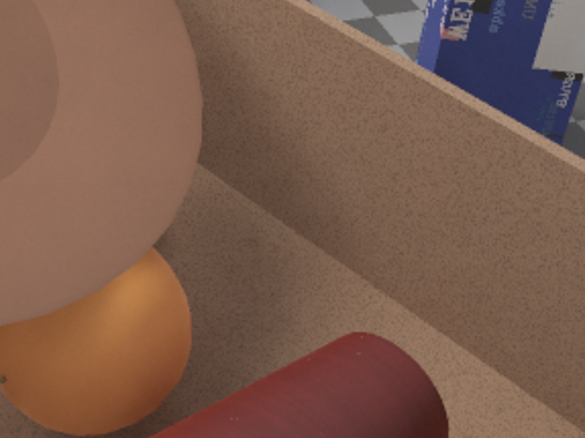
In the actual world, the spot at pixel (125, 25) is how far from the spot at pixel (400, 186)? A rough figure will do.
Roughly 0.13 m in a straight line.
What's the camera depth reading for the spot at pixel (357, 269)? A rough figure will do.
About 0.53 m from the camera.
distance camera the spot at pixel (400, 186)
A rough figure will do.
I'd say 0.49 m.
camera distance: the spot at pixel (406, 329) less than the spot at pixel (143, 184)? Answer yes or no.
no
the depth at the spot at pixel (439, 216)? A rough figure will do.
That's 0.48 m.
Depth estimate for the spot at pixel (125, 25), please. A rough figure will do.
The camera is 0.48 m from the spot at pixel (125, 25).
